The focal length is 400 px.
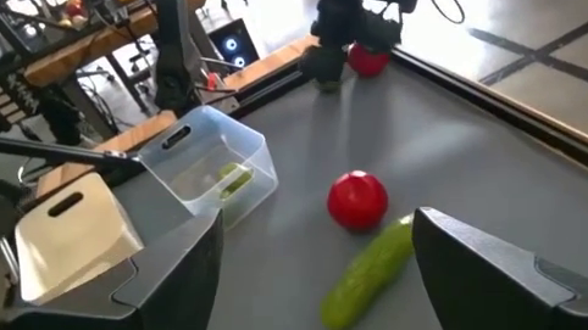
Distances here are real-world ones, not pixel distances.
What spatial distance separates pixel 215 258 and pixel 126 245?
0.460 meters

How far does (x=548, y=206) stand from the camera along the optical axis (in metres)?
0.423

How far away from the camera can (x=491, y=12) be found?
2.467 metres

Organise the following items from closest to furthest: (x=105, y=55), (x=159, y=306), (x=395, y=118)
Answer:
(x=159, y=306)
(x=395, y=118)
(x=105, y=55)

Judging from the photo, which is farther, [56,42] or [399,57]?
[56,42]

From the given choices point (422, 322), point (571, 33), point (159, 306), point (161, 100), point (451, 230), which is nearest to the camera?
point (159, 306)

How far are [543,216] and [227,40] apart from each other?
96.87 inches

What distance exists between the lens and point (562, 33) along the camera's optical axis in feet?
6.833

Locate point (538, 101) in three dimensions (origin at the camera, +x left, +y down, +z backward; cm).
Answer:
(-110.9, -28.8, -178.5)

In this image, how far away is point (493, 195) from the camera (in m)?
0.454

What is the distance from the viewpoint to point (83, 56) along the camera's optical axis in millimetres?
1776

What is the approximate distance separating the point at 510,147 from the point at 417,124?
0.133m

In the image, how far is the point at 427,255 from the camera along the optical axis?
98mm

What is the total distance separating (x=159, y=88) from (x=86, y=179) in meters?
0.195

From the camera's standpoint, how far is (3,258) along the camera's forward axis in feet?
2.125

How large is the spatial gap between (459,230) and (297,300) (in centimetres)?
38.0

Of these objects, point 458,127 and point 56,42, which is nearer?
point 458,127

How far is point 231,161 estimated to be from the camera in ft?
2.173

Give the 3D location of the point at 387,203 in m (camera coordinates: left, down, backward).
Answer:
(-0.110, 0.046, -0.467)

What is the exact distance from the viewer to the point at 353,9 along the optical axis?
1.824ft

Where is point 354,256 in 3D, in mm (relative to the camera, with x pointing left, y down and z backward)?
(-70, 105, -457)

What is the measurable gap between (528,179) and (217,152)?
47.4cm

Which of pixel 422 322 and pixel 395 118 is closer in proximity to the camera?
pixel 422 322
